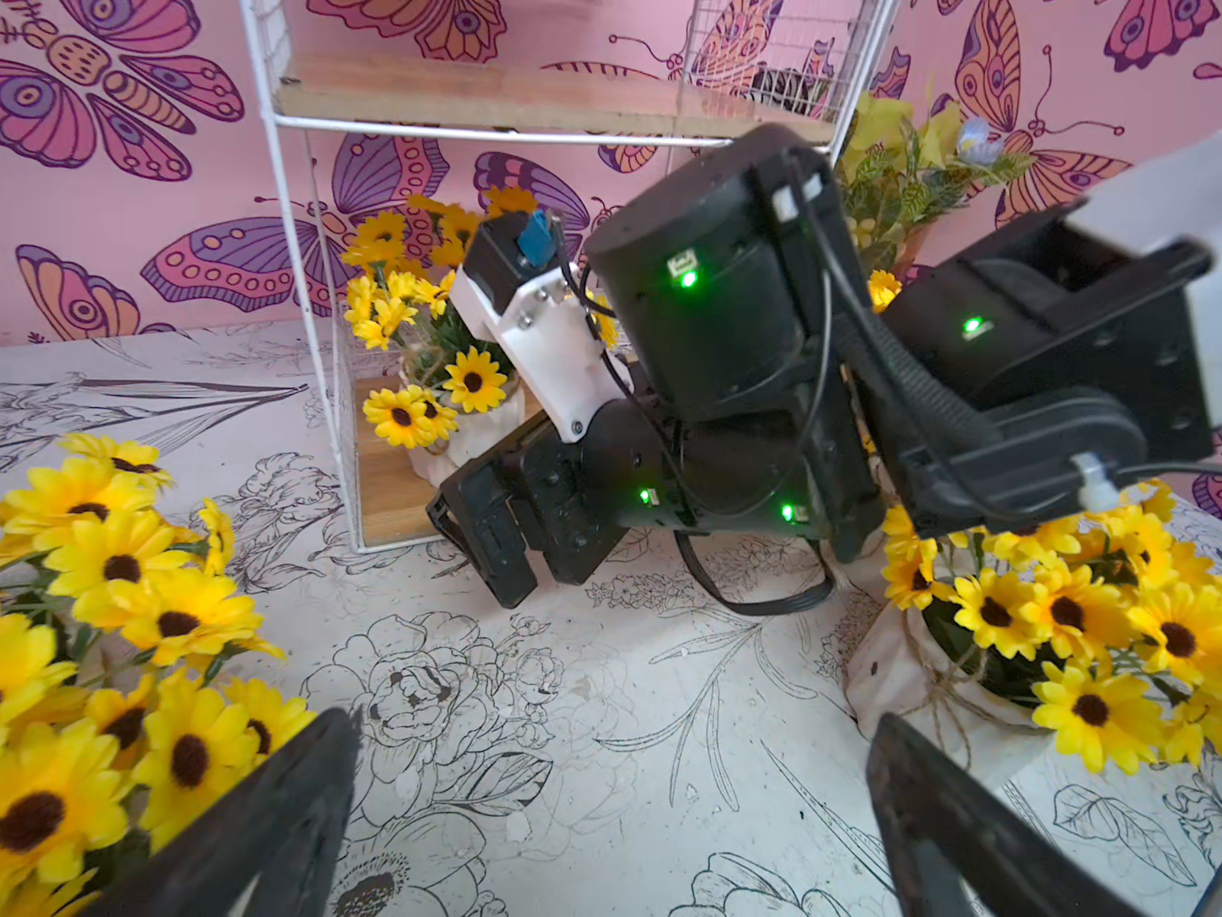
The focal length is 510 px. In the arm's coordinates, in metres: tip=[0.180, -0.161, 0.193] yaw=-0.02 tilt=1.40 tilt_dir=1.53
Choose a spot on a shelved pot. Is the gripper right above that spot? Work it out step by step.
Shelved pot: pixel (470, 383)
Spot straight below the gripper: below the image
Error right in the image ~ -0.076 m
Error up in the image ~ 0.221 m
Image right, in the arm's axes = (cos(yaw), sin(yaw)) = (cos(-0.02), sin(-0.02)) = (1.000, -0.020)
Image up, in the arm's axes = (-sin(yaw), cos(yaw)) = (0.020, 1.000)
Move = error right * image right + error up * image up = -0.076 * (1.000, -0.020) + 0.221 * (0.020, 1.000) = (-0.072, 0.223) m
Target = tip + move = (0.180, -0.161) + (-0.072, 0.223) = (0.108, 0.062) m
Length of the move = sqrt((-0.072)**2 + 0.223**2) = 0.234 m
Lined up (within 0.02 m)? 0.234 >= 0.02, so no
